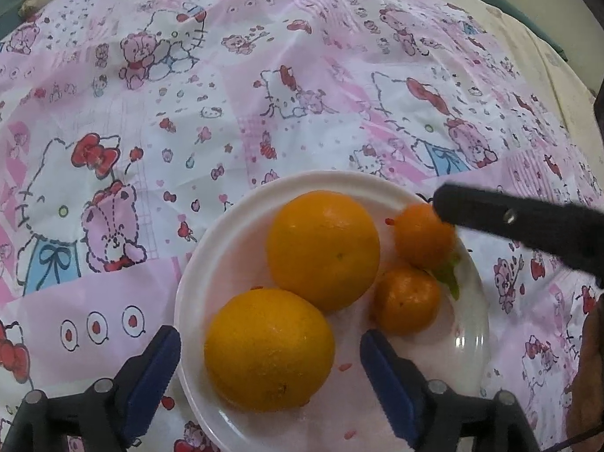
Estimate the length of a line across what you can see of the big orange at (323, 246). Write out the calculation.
Actual size ≈ 6.0 cm
Opposite edges: (274, 219), (375, 275)
Size in the image = √((375 - 274)² + (275 - 219)²) = 115 px
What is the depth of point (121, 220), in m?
0.152
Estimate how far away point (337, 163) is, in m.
0.189
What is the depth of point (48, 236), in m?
0.140
